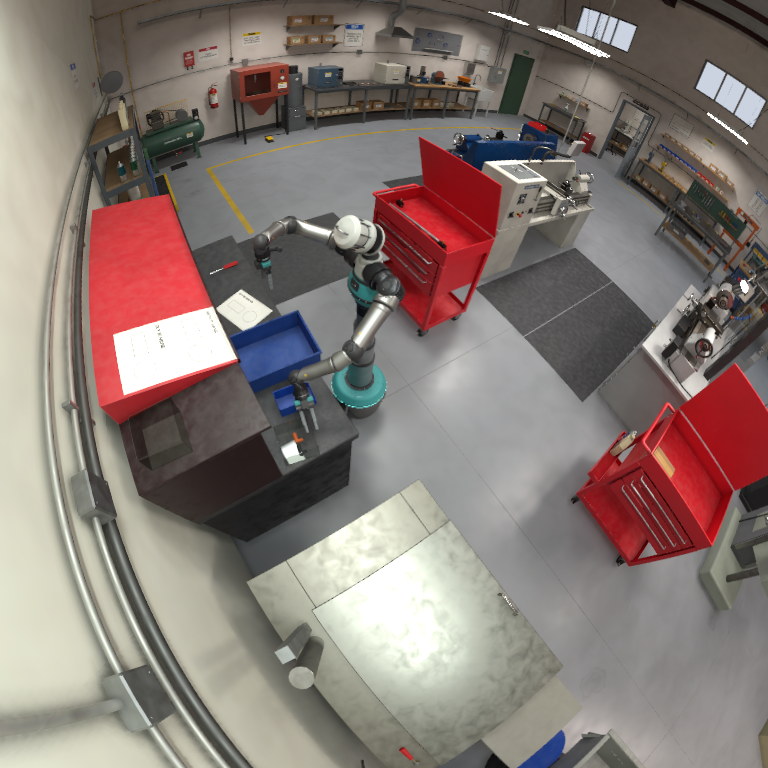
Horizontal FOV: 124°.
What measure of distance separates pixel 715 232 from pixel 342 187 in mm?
7197

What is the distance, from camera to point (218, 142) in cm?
514.8

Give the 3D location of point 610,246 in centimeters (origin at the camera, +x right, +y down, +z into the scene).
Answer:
(360.9, -219.1, 456.1)

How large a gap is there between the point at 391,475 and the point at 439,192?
2244 millimetres

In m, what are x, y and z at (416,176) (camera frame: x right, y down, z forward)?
(0.492, -3.142, 4.729)

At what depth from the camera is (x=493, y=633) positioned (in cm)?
107.9

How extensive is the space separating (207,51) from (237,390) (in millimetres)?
6658

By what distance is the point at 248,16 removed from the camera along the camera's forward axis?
3.366m

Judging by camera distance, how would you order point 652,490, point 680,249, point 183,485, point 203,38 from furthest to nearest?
point 680,249
point 203,38
point 652,490
point 183,485

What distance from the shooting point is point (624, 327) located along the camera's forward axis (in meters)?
3.547

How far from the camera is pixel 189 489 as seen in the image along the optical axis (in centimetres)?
105.2

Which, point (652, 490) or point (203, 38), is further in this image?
point (203, 38)

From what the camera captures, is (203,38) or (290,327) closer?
(290,327)

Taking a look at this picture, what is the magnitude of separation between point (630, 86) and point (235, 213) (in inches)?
405.34

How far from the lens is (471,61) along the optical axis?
20.387 ft

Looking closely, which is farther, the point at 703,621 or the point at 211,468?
the point at 703,621

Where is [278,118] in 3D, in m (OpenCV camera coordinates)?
(-2.116, -5.326, 5.509)

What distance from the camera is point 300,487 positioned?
1.745 metres

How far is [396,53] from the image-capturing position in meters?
5.342

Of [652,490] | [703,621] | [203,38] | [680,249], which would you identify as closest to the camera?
[652,490]

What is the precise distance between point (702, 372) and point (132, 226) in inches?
165.79

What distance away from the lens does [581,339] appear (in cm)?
331.5

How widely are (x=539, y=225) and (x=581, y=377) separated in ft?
8.185
